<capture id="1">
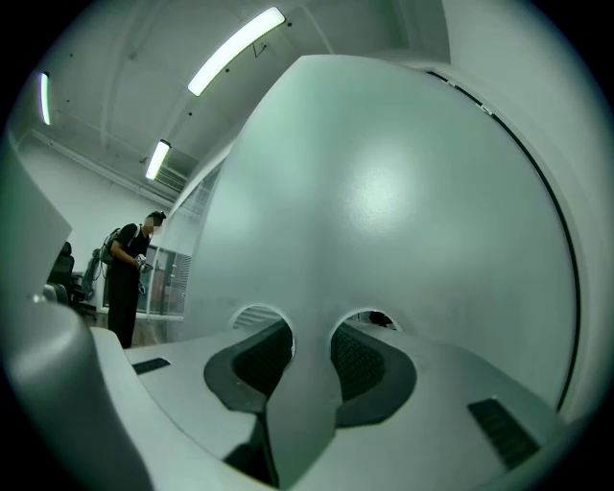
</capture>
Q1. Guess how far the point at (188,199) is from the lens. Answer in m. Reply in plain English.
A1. The depth at the point at (188,199) is 1.69 m.

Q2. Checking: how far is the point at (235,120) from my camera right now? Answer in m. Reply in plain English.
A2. The distance between the lens and the point at (235,120) is 1.84 m.

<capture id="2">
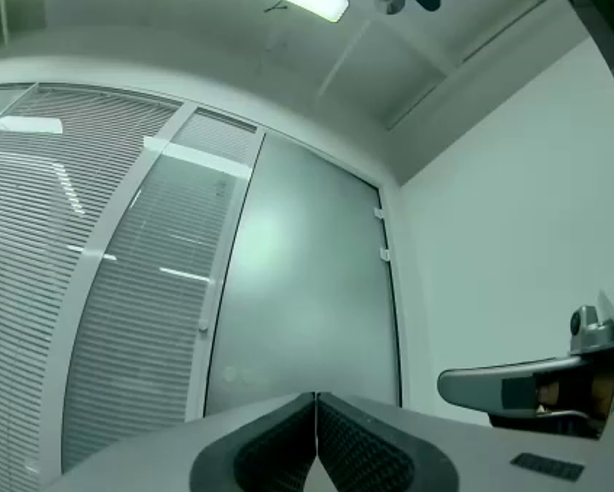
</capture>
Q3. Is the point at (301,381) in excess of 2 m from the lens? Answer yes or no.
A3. No.

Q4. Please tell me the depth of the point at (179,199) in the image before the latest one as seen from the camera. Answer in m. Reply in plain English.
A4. The z-distance from the camera to the point at (179,199) in the image before the latest one is 2.18 m.

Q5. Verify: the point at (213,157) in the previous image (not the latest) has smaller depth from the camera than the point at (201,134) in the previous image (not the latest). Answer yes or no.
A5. Yes.

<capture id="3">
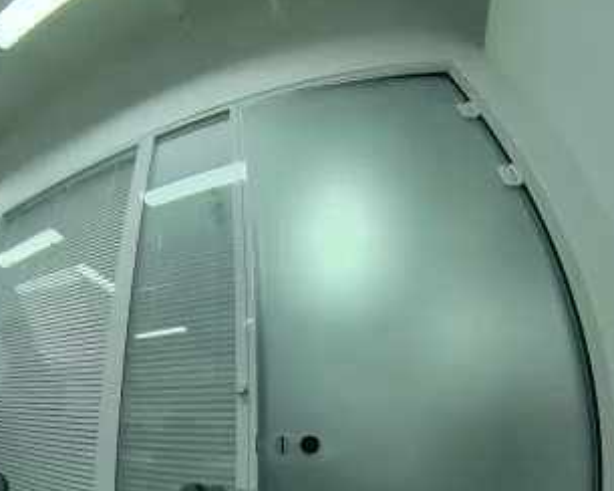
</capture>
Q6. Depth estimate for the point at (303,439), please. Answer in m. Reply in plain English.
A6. The point at (303,439) has a depth from the camera of 0.61 m.

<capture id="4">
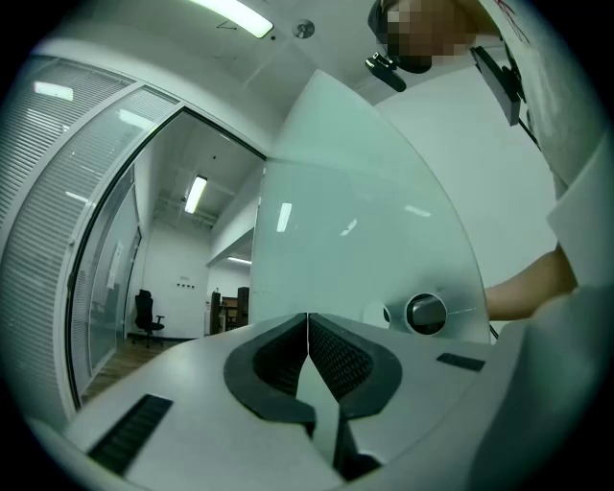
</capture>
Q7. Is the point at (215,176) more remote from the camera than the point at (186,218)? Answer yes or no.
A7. No.

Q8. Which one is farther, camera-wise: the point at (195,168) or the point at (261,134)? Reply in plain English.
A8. Between the point at (195,168) and the point at (261,134), the greater distance from the camera belongs to the point at (195,168).

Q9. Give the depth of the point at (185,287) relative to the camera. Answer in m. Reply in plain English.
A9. The z-distance from the camera to the point at (185,287) is 2.95 m.

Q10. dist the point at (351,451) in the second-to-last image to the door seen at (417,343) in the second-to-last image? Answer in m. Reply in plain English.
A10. The vector from the point at (351,451) in the second-to-last image to the door seen at (417,343) in the second-to-last image has a length of 0.29 m.

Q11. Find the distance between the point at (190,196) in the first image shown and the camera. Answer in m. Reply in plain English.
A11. Relative to the camera, the point at (190,196) in the first image shown sits at a depth of 1.70 m.

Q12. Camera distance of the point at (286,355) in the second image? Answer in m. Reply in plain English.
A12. The distance between the lens and the point at (286,355) in the second image is 0.71 m.

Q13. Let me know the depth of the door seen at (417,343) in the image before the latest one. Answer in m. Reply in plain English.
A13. The range from the camera to the door seen at (417,343) in the image before the latest one is 0.72 m.

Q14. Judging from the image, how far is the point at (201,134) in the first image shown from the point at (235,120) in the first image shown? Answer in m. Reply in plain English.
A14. The 3D distance between the point at (201,134) in the first image shown and the point at (235,120) in the first image shown comes to 0.76 m.

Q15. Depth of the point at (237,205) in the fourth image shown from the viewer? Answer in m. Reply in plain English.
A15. The point at (237,205) in the fourth image shown is at a depth of 2.70 m.

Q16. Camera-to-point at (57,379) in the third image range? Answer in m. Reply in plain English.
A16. The camera's distance to the point at (57,379) in the third image comes out to 0.73 m.

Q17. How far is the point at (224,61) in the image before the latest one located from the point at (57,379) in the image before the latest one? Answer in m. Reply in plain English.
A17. Between the point at (224,61) in the image before the latest one and the point at (57,379) in the image before the latest one, the distance is 1.72 m.

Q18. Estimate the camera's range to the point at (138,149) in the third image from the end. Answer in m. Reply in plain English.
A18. From the lens, the point at (138,149) in the third image from the end is about 0.84 m away.

